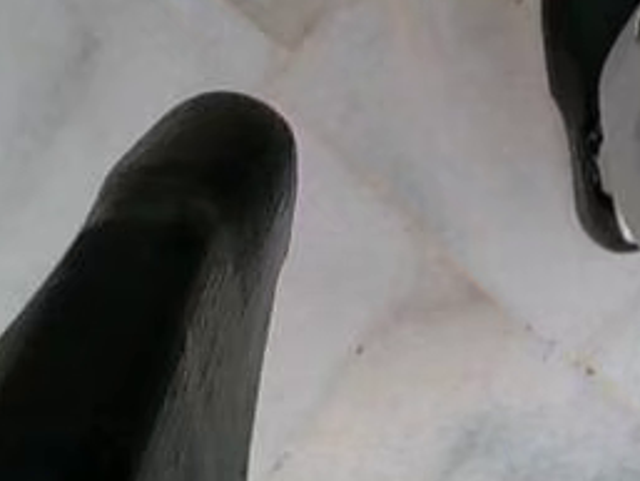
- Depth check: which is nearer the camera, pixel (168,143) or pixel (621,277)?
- Pixel (168,143)
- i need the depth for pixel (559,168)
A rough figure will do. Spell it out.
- Six hundred sixteen millimetres
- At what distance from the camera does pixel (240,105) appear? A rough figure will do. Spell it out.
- One hundred two millimetres
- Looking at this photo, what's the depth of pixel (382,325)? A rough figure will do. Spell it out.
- Six hundred fifty-eight millimetres
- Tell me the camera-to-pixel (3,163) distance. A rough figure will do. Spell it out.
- Six hundred seventy-two millimetres
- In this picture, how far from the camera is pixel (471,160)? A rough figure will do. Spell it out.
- Six hundred twenty-three millimetres
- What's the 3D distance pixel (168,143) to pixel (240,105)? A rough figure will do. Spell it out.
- Twelve millimetres
